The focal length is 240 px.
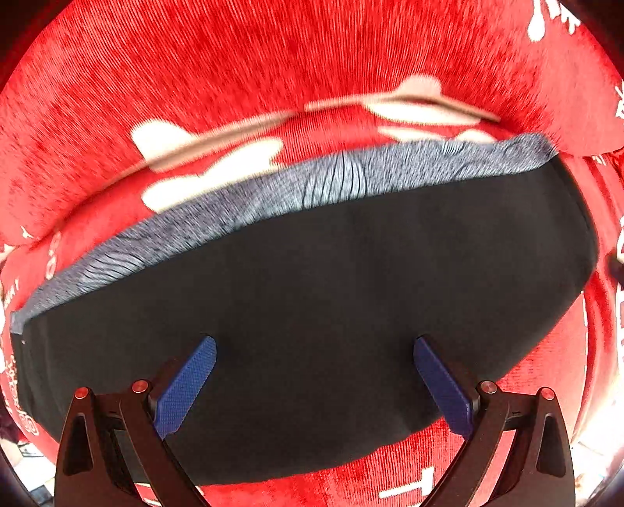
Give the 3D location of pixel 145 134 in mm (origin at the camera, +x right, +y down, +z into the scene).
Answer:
(-127, -99, 132)

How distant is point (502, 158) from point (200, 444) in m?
0.304

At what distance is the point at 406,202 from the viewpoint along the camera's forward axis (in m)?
0.139

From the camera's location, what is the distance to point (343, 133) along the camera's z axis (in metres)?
0.177

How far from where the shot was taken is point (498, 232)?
0.433 feet

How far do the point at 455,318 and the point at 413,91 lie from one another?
0.183 m

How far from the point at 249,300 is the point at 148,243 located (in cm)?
8.2

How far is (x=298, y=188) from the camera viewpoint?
0.139m

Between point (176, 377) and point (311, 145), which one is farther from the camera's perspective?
point (311, 145)

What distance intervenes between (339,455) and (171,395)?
0.286 ft

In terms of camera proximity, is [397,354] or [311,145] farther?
[311,145]

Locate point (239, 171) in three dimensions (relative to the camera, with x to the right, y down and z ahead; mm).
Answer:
(-57, -73, 175)

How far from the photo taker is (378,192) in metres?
0.140

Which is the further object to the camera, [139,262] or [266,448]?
[139,262]

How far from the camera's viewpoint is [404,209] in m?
0.138

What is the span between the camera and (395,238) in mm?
134

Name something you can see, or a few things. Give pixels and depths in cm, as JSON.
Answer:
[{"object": "pants", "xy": [332, 293], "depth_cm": 12.7}, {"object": "grey ribbed waistband", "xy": [312, 183], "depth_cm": 14.0}, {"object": "red cloth", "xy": [272, 58], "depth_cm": 11.1}]

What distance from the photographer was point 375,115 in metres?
0.178
